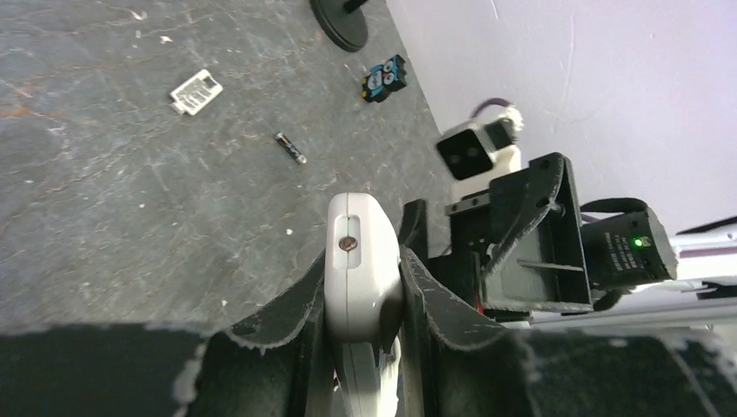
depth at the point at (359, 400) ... 12 cm
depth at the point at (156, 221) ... 28 cm
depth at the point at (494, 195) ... 27 cm
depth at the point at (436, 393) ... 6 cm
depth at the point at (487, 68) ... 73 cm
